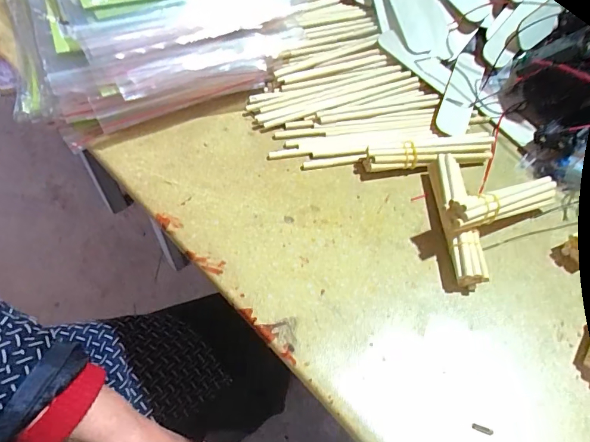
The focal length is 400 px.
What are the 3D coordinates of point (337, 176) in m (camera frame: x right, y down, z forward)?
(0.033, -0.035, 0.307)

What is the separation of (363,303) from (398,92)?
0.21 meters

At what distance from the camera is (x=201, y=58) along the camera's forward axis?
0.980 ft

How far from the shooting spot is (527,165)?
320mm

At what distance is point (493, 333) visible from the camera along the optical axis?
23.8cm

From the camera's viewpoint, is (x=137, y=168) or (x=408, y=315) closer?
(x=408, y=315)

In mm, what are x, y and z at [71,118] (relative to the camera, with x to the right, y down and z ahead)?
(-167, -77, 295)

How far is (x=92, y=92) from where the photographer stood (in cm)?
28.1

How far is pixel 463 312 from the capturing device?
246mm

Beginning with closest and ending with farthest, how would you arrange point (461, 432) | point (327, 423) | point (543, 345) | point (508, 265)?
point (461, 432)
point (543, 345)
point (508, 265)
point (327, 423)

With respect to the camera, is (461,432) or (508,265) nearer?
(461,432)

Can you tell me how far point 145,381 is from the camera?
0.39m

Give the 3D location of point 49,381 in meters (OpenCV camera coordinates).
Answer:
(-0.174, 0.114, 0.280)

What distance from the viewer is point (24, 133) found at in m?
1.21

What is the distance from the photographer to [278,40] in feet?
1.10

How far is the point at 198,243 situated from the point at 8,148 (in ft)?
4.13

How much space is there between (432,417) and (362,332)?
2.21 inches

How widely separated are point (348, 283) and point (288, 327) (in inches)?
1.93

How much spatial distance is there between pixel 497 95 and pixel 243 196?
25.4 centimetres

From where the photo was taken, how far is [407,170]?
0.31 meters

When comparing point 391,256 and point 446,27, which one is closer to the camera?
point 391,256

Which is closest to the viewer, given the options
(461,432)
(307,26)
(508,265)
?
(461,432)

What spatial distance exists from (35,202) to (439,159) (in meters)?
1.18
